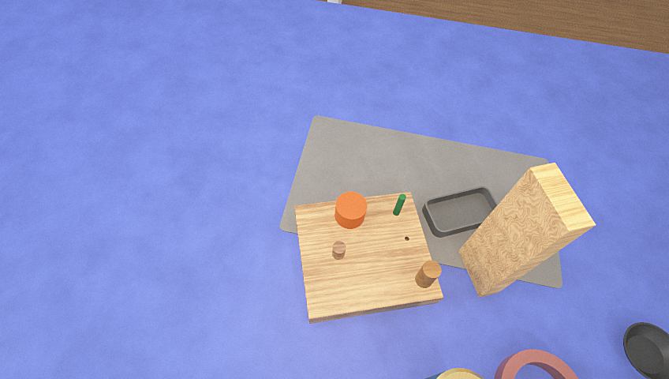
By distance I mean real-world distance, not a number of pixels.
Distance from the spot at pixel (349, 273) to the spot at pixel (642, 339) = 42 centimeters
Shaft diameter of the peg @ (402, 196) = 1 centimeter
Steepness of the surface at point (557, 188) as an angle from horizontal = 0 degrees
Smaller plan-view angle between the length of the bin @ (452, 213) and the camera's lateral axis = 16 degrees
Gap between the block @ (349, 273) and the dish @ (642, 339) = 25 centimeters
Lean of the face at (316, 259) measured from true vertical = 90 degrees
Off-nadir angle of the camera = 31 degrees
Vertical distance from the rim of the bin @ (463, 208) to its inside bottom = 2 centimeters
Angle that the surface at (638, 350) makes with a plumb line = 90 degrees
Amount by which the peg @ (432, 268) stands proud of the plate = 4 centimeters
